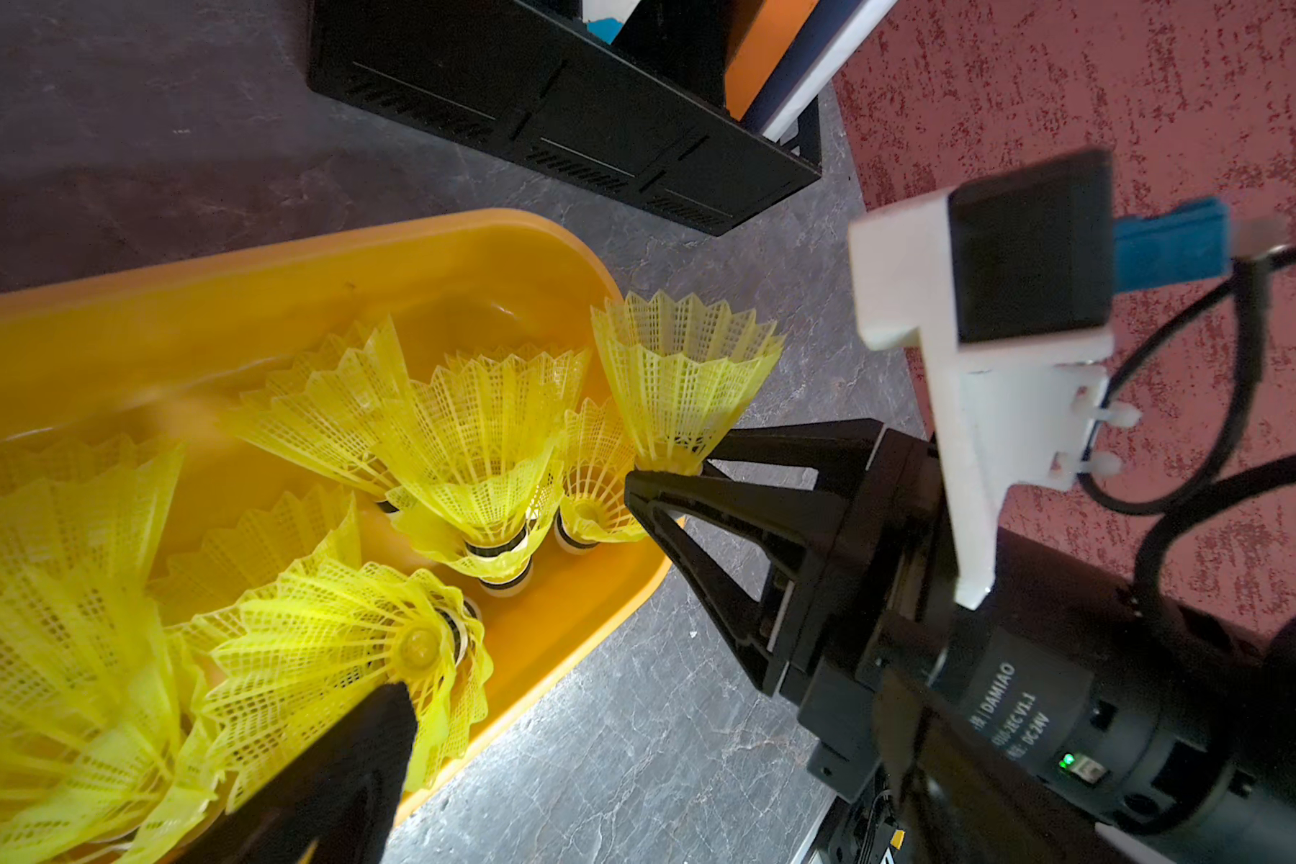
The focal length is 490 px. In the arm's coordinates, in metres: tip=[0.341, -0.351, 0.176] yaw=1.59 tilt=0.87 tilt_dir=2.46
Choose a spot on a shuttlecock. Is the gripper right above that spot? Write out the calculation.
Shuttlecock: pixel (687, 358)
Going straight down, the gripper lands at: (473, 615)
Offset right in the picture: about 0.038 m
Offset up in the picture: about 0.079 m
Picture right, in the arm's axes = (cos(yaw), sin(yaw)) = (cos(1.59), sin(1.59)) = (-0.019, 1.000)
Picture up, in the arm's axes = (-sin(yaw), cos(yaw)) = (-1.000, -0.019)
Move = offset right * picture right + offset up * picture up = 0.038 * (-0.019, 1.000) + 0.079 * (-1.000, -0.019) = (-0.080, 0.036) m
New position = tip + move = (0.341, -0.351) + (-0.080, 0.036) = (0.261, -0.315) m
Length of the move = sqrt((-0.080)^2 + 0.036^2) = 0.088 m
Lined up (within 0.02 m)? 0.088 >= 0.02, so no
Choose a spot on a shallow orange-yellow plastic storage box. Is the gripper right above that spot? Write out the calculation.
Shallow orange-yellow plastic storage box: pixel (131, 352)
Going straight down, the gripper lands at: (473, 615)
Offset right in the picture: about -0.099 m
Offset up in the picture: about 0.079 m
Picture right, in the arm's axes = (cos(yaw), sin(yaw)) = (cos(1.59), sin(1.59)) = (-0.019, 1.000)
Picture up, in the arm's axes = (-sin(yaw), cos(yaw)) = (-1.000, -0.019)
Move = offset right * picture right + offset up * picture up = -0.099 * (-0.019, 1.000) + 0.079 * (-1.000, -0.019) = (-0.077, -0.101) m
New position = tip + move = (0.341, -0.351) + (-0.077, -0.101) = (0.264, -0.452) m
Length of the move = sqrt((-0.077)^2 + (-0.101)^2) = 0.127 m
Lined up (within 0.02 m)? 0.127 >= 0.02, so no
